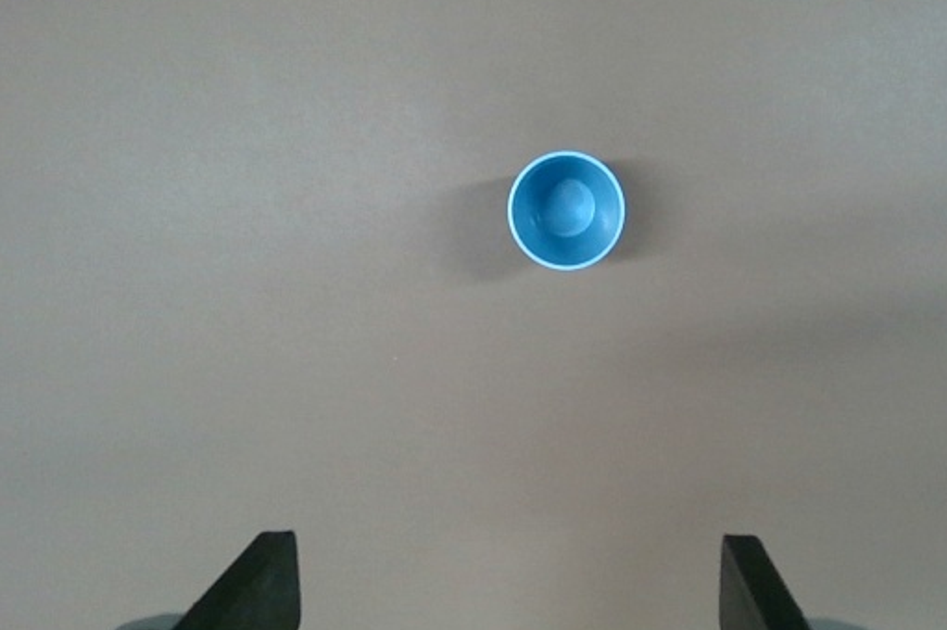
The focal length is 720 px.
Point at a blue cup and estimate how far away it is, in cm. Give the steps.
Pixel: (568, 206)
Edge pixels: (567, 151), (567, 269)
Apparent size = 269 − 151 = 118 px
Actual size ≈ 8.8 cm
Distance from the camera = focal length × actual size / apparent size = 720 × 8.8 / 118 = 53.7 cm
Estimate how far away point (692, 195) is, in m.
0.58
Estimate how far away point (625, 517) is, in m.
0.62
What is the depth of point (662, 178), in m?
0.58
